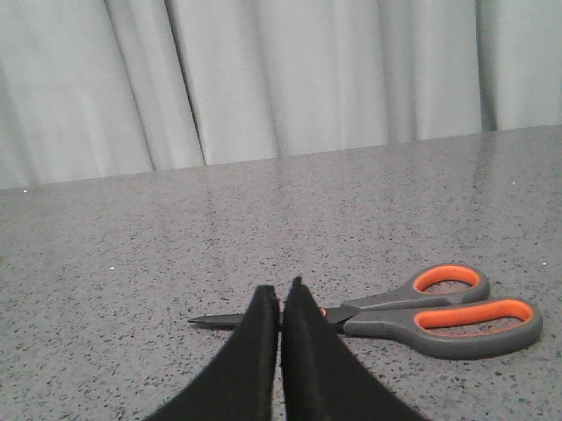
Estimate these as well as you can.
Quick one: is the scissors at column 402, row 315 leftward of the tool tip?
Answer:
No
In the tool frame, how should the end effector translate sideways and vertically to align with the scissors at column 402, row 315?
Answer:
Right by 70 mm, down by 80 mm
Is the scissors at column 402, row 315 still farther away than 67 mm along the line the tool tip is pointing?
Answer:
Yes
